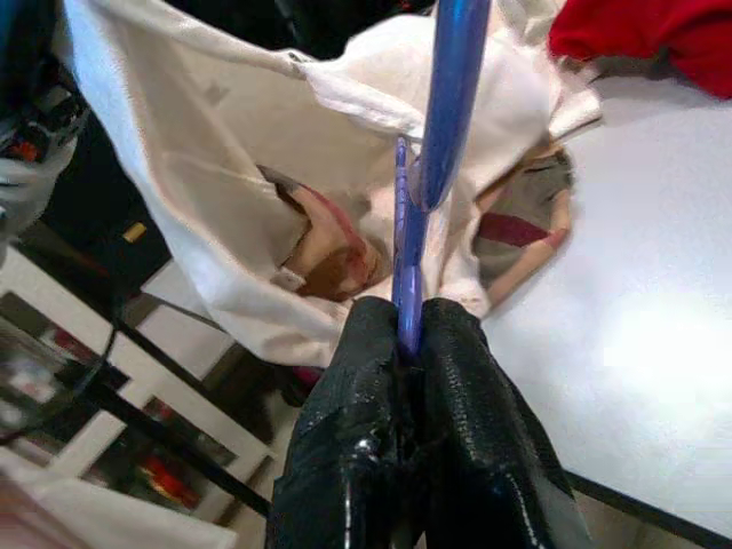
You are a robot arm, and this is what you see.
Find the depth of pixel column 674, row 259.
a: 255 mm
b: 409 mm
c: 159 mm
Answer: a
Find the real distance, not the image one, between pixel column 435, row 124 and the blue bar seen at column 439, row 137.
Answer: 2 mm
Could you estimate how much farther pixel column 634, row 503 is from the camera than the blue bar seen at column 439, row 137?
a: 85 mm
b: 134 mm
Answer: b
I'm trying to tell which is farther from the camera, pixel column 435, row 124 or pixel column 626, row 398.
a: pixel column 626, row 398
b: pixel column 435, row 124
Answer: a
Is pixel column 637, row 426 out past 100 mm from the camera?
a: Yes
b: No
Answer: a
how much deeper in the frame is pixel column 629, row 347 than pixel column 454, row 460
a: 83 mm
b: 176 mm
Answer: b
